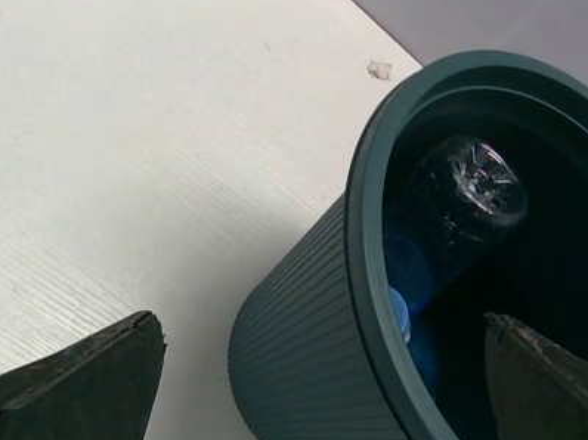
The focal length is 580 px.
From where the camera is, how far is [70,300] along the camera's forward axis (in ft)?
1.292

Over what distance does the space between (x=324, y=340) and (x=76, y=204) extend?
0.786ft

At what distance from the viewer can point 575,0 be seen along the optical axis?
0.507m

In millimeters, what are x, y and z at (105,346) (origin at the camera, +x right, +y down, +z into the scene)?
(-37, 25, 117)

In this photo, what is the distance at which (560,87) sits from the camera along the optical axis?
0.975 ft

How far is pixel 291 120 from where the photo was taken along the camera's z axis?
0.528 m

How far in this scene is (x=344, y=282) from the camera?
0.767 ft

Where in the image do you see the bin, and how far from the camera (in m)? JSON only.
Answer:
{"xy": [309, 374], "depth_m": 0.279}

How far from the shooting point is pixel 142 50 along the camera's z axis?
0.490 m

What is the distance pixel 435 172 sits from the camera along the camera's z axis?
0.298 metres

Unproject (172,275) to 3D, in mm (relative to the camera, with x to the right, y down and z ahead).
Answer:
(-88, 41, 429)

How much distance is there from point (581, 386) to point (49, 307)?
0.363m

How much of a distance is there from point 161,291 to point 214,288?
0.129 feet

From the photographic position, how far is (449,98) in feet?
0.911

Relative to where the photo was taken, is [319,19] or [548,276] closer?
[548,276]

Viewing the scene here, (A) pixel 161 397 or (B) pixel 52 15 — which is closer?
(A) pixel 161 397

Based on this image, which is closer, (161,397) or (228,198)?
(161,397)

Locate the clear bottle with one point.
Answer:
(464, 204)

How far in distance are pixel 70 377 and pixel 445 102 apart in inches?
8.97
